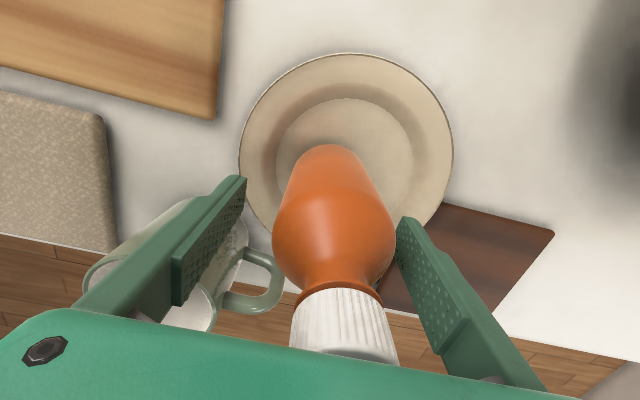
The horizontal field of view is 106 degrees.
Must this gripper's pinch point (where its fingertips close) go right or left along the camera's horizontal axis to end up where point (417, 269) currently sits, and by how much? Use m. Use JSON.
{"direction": "right", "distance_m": 0.044}

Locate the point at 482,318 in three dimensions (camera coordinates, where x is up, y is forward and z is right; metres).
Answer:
(-0.040, 0.081, 0.055)

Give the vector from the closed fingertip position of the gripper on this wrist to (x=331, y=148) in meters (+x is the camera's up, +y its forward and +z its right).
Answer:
(0.038, -0.001, 0.005)

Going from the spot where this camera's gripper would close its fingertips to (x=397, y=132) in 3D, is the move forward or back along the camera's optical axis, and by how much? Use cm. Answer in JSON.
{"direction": "forward", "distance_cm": 2.0}

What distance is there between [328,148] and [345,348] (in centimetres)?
11.4

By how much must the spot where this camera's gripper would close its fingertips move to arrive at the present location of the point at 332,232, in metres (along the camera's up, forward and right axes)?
(-0.004, -0.066, 0.002)

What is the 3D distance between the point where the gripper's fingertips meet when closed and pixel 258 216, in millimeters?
63

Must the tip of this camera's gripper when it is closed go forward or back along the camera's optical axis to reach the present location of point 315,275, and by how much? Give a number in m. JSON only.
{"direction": "back", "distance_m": 0.072}

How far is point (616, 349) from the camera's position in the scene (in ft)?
0.883

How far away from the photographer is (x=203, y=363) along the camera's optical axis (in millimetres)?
38

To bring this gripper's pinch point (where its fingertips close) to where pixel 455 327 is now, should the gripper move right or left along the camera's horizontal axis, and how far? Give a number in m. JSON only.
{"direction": "right", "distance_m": 0.045}

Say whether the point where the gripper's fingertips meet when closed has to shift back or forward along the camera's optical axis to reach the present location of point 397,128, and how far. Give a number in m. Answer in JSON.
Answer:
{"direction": "forward", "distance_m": 0.019}

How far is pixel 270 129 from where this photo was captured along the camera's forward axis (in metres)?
0.159

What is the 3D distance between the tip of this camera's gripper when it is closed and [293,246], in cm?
6.3

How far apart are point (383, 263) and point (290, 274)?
0.114 ft

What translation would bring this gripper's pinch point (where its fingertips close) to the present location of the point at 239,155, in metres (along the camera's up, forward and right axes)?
(0.037, 0.019, -0.057)

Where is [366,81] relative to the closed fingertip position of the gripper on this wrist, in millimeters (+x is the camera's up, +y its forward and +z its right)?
(79, 0, 26)

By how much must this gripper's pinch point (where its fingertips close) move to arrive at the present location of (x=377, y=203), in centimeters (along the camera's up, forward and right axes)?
(0.5, -5.5, 2.0)

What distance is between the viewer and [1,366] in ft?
0.104

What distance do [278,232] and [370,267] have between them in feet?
0.118
